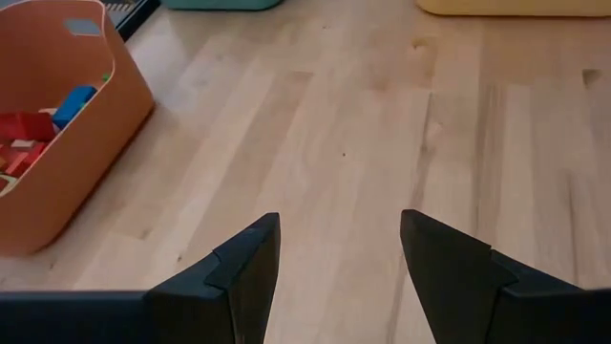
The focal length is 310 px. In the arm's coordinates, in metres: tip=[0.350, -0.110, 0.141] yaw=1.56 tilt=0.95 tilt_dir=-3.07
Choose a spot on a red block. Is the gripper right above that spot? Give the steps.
Red block: pixel (24, 125)
Spot straight below the gripper: (346, 311)
Error right in the image ≈ -0.352 m
Error up in the image ≈ 0.200 m
Image right, in the arm's axes = (cos(yaw), sin(yaw)) = (cos(1.56), sin(1.56)) = (0.011, 1.000)
Image up, in the arm's axes = (-sin(yaw), cos(yaw)) = (-1.000, 0.011)
Move = error right × image right + error up × image up = -0.352 × (0.011, 1.000) + 0.200 × (-1.000, 0.011) = (-0.204, -0.350) m
Target = tip + move = (0.350, -0.110) + (-0.204, -0.350) = (0.146, -0.460) m
Distance to move = √((-0.204)² + (-0.350)²) = 0.405 m
Lined up (within 0.02 m)? 0.405 ≥ 0.02, so no
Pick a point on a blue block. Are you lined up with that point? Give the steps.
Blue block: pixel (83, 92)
Spot straight below the gripper: (346, 311)
Error right in the image ≈ -0.319 m
Error up in the image ≈ 0.268 m
Image right, in the arm's axes = (cos(yaw), sin(yaw)) = (cos(1.56), sin(1.56)) = (0.011, 1.000)
Image up, in the arm's axes = (-sin(yaw), cos(yaw)) = (-1.000, 0.011)
Move = error right × image right + error up × image up = -0.319 × (0.011, 1.000) + 0.268 × (-1.000, 0.011) = (-0.272, -0.316) m
Target = tip + move = (0.350, -0.110) + (-0.272, -0.316) = (0.078, -0.426) m
Distance to move = √((-0.272)² + (-0.316)²) = 0.417 m
Lined up (within 0.02 m)? 0.417 ≥ 0.02, so no
